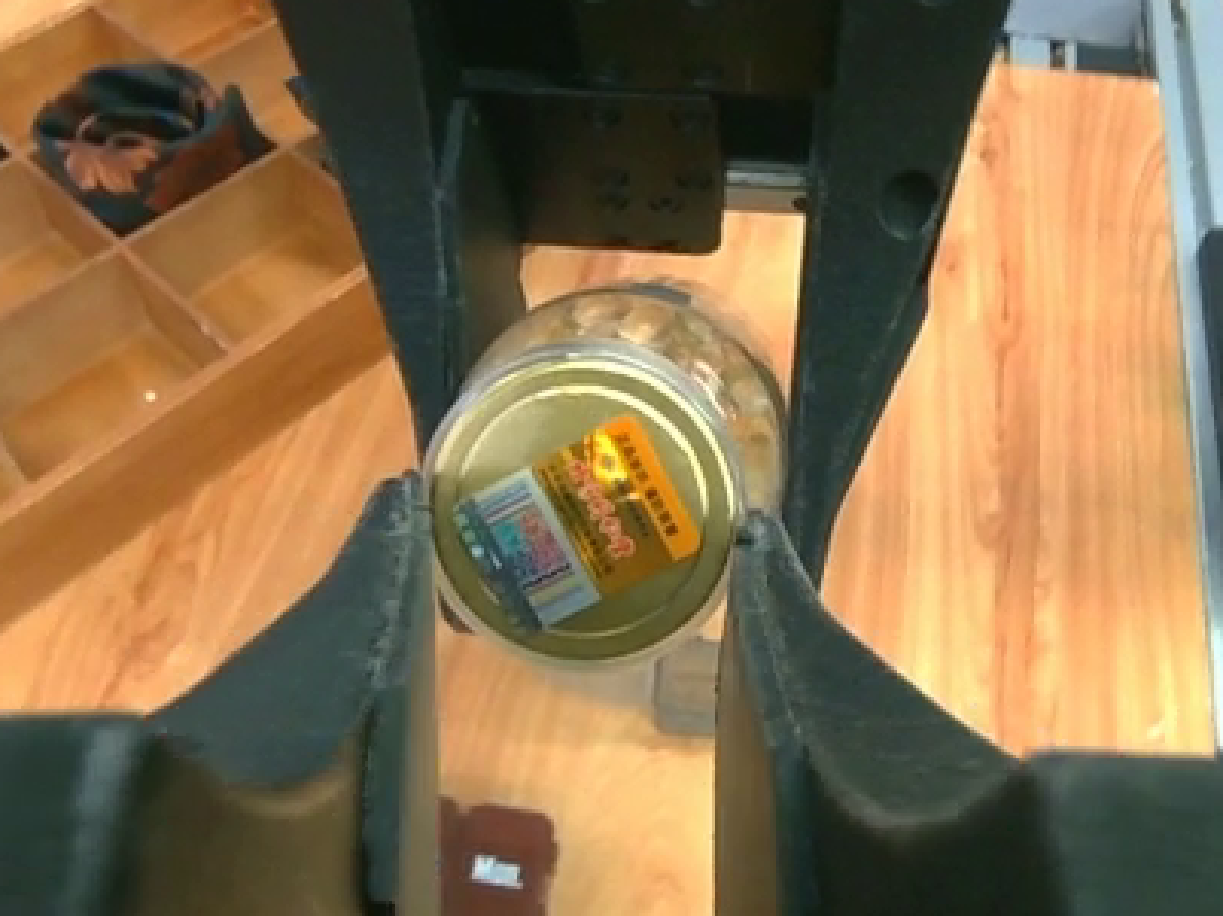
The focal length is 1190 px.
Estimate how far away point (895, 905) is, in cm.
3.9
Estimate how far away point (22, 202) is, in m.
0.53
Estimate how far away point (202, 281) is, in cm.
51.9
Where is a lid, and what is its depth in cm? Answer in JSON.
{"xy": [585, 467], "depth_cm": 14.1}
